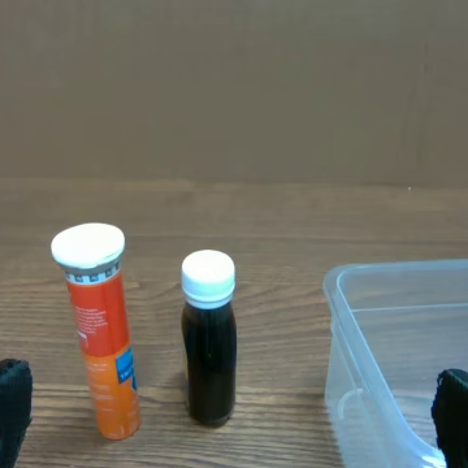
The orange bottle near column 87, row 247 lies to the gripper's left.
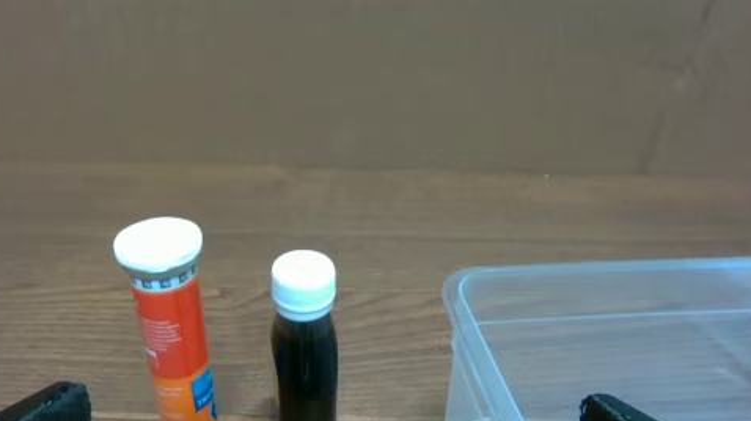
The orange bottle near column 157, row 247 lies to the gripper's left.
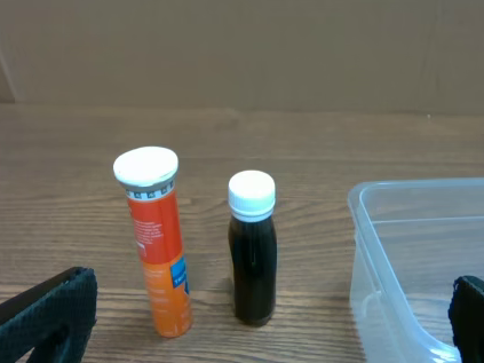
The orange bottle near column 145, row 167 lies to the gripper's left.
